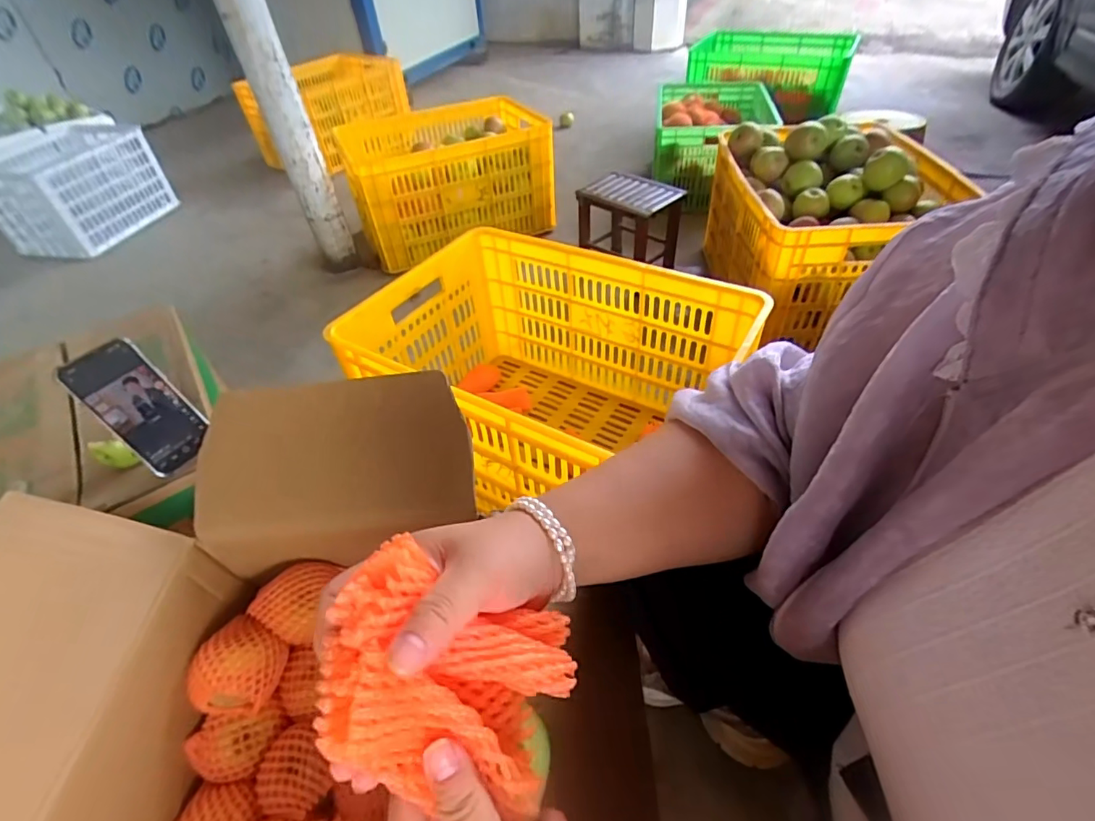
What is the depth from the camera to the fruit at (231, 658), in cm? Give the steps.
Opposite edges: (189, 664), (286, 664)
Actual size across the line of sight ≈ 9.5 cm
Size in pixels = 286 - 189 = 97 px
Focal length ≈ 510 px
Depth = focal length × actual size / size in pixels = 510 × 9.5 / 97 = 49.9 cm
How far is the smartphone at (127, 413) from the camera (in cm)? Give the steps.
Opposite edges: (84, 353), (192, 460)
Actual size across the line of sight ≈ 16.7 cm
Size in pixels = √((192 - 84)² + (460 - 353)²) = 152 px
Depth = focal length × actual size / size in pixels = 510 × 16.7 / 152 = 56.0 cm
